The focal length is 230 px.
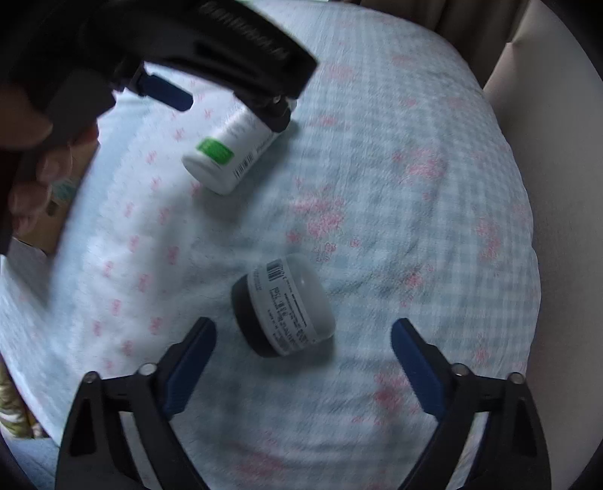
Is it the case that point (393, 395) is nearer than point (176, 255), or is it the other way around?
point (393, 395)

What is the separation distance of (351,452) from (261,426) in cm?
7.1

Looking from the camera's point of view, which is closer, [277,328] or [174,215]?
[277,328]

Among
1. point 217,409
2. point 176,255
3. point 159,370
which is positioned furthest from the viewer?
point 176,255

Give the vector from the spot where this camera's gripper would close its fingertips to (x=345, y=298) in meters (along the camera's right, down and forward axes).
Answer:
(0.029, -0.009, 0.025)

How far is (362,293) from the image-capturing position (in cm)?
15.5

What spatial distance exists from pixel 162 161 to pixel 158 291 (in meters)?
0.126

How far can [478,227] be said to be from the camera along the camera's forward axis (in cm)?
16.4

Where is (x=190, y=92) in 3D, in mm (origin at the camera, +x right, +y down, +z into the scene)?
(-134, -199, 201)

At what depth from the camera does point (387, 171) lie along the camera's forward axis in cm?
17.5

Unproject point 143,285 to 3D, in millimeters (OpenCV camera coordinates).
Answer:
(-131, 23, 158)

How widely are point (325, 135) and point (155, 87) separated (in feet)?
0.480

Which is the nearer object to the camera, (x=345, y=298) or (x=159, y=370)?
(x=159, y=370)

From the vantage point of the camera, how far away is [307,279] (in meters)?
0.115

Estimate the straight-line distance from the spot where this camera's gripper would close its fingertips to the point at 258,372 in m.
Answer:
0.054

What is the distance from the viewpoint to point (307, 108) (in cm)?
19.1

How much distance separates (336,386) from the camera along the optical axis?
139 millimetres

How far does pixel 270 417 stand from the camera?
0.439 ft

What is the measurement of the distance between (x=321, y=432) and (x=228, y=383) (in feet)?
0.246

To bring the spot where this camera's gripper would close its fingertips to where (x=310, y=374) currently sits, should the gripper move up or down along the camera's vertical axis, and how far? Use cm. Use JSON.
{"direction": "down", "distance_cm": 4.2}

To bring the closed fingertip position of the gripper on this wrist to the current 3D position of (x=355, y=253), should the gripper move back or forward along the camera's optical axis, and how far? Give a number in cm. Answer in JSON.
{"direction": "forward", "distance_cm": 3.3}

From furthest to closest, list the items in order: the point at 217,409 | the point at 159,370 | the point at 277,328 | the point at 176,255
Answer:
the point at 176,255, the point at 217,409, the point at 277,328, the point at 159,370

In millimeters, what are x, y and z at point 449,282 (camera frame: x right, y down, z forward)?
(115, 19, 154)

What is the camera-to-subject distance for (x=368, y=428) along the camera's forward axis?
130mm

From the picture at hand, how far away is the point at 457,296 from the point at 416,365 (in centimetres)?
10.5

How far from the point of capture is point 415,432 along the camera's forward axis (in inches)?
5.07

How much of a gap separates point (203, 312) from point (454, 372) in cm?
15.7
